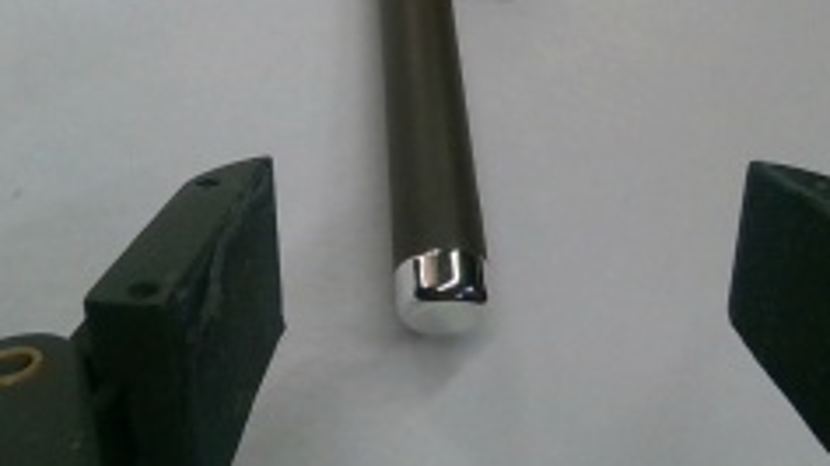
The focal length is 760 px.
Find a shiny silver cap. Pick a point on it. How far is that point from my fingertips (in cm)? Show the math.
Where the fingertips would meet: pixel (498, 217), depth: about 11.2 cm
Shiny silver cap: pixel (439, 278), depth: about 14.7 cm
Ahead = object depth - fingertip depth = 14.7 - 11.2 = 3.5 cm
Right of the fingertips: about -0.8 cm
Down from the fingertips: about 1.2 cm
Total distance = sqrt(ahead^2 + right^2 + down^2) = sqrt(3.5^2 + (-0.8)^2 + 1.2^2) = 3.8 cm
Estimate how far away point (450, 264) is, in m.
0.148
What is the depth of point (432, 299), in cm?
14.5
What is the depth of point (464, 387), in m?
0.157
